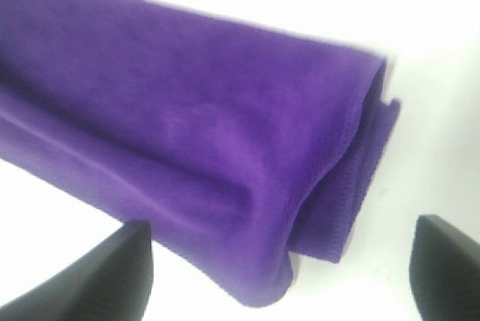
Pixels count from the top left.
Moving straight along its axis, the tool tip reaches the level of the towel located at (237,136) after 4 inches.
